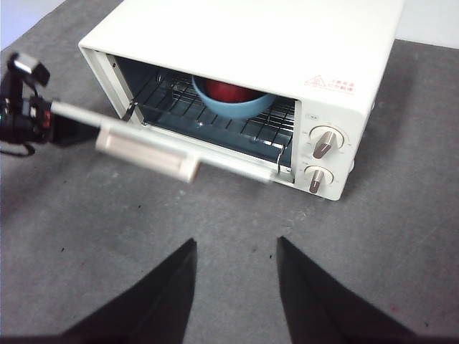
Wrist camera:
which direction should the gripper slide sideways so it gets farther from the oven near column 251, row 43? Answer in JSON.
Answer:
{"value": "left"}
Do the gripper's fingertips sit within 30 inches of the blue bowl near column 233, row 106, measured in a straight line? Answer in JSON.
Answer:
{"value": true}
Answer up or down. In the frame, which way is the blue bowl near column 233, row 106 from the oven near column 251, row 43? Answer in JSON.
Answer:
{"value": "down"}
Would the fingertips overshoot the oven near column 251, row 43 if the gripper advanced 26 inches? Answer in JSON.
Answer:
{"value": true}
